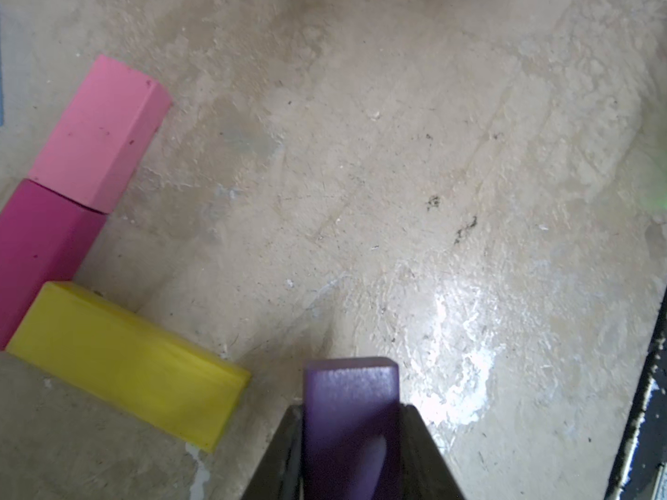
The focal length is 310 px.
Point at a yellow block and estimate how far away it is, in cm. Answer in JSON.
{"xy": [125, 359], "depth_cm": 12.5}
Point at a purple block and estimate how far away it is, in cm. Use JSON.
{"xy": [349, 383], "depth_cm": 9.2}
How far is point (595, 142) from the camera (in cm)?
17.3
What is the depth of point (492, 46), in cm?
17.4
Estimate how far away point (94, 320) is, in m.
0.125
